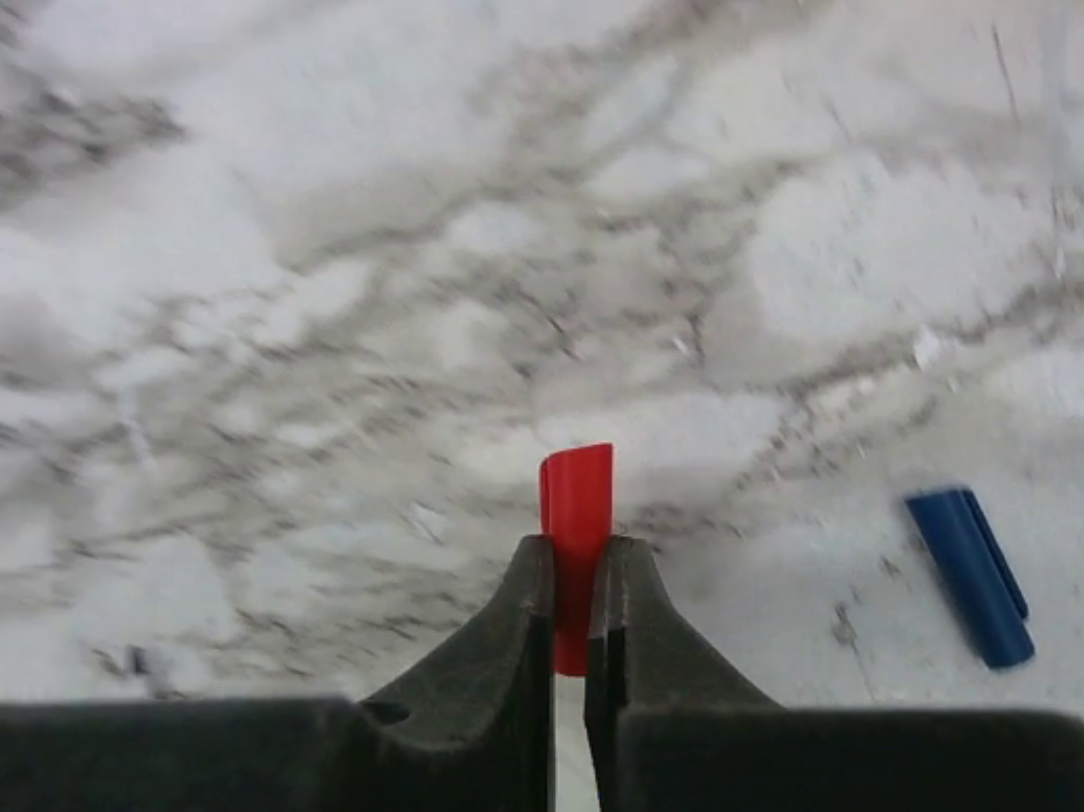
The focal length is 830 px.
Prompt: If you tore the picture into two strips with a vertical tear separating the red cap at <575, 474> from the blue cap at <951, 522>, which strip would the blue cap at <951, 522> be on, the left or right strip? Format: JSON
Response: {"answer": "right"}

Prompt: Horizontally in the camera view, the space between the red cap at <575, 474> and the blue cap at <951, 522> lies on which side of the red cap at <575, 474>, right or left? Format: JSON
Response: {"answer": "right"}

